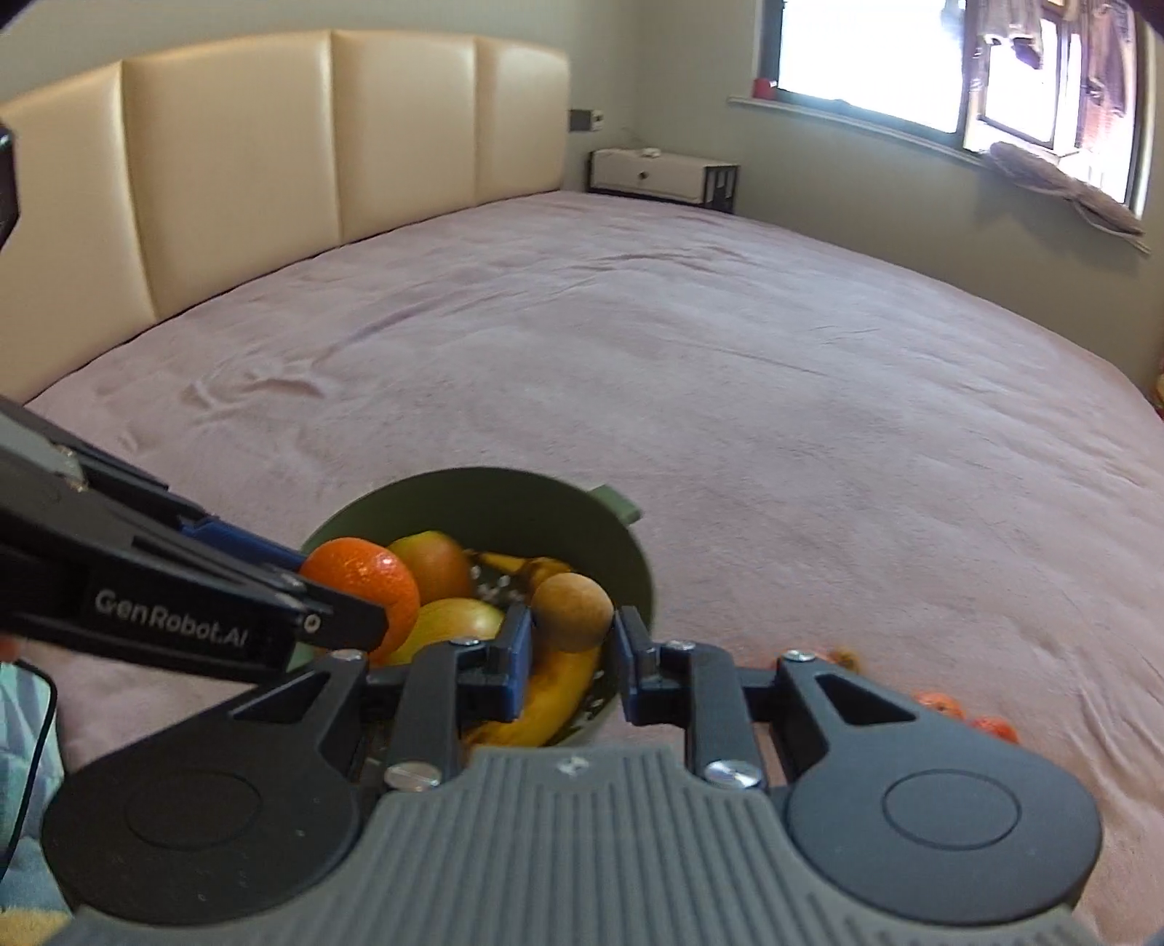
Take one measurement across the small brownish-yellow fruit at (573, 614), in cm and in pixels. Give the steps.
Actual size ≈ 2.2 cm
Opposite edges: (562, 573), (583, 650)
Size in the image = √((583 - 562)² + (650 - 573)²) = 80 px
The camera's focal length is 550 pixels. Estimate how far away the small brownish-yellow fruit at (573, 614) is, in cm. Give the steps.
Distance from the camera = focal length · actual size / size in the image = 550 · 2.2 / 80 = 15.1 cm
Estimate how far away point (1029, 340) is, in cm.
89.4
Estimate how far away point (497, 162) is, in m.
1.38
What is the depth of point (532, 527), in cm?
34.0
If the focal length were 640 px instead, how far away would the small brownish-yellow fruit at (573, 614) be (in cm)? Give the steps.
Distance from the camera = focal length · actual size / size in the image = 640 · 2.2 / 80 = 17.6 cm
